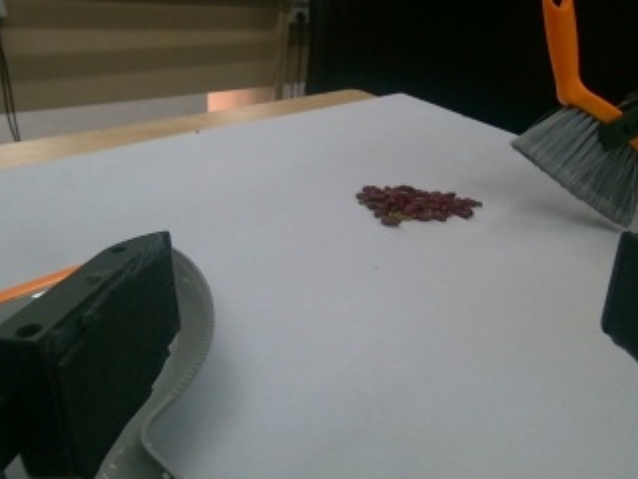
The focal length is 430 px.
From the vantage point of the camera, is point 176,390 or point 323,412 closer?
point 176,390

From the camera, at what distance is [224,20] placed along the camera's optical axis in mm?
1620

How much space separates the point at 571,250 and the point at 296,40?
1735mm

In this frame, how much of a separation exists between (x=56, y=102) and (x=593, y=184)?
1524 mm

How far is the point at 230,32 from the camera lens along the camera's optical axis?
1.658 m

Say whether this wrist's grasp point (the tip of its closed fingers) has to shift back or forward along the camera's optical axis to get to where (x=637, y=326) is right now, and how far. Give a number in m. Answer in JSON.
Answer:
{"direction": "back", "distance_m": 0.030}

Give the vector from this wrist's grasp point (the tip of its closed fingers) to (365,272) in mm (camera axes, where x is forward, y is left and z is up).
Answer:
(193, -17, -17)

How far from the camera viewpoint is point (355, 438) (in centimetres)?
19.9

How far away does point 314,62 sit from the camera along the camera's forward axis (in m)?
1.625

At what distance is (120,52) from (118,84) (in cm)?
10.3

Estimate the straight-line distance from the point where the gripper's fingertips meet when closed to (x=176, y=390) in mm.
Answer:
122

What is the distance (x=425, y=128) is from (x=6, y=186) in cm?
47.8

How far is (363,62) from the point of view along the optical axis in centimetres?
141.4

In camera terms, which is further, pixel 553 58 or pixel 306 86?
pixel 306 86

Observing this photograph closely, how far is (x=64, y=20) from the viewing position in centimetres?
130.5

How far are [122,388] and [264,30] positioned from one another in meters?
1.902

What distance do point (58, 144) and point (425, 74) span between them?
102.3 centimetres

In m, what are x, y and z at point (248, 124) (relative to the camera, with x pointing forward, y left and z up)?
(0.529, 0.085, 0.139)

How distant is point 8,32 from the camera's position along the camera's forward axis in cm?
123.9

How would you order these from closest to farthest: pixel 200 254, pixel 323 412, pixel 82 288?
pixel 82 288 < pixel 323 412 < pixel 200 254

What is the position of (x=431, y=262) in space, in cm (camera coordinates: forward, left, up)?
(32.4, -8.6, -1.7)

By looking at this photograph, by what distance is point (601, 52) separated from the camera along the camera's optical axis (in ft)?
2.645

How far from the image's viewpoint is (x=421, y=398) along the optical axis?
0.220 metres

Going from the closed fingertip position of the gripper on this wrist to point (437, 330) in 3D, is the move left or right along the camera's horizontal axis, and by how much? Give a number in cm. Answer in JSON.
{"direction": "right", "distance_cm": 5.6}

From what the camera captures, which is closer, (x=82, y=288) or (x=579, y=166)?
(x=82, y=288)

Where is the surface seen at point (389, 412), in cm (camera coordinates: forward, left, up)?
(21.1, -3.5, -8.5)

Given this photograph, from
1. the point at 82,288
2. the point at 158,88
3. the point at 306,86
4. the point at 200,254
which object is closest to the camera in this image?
the point at 82,288
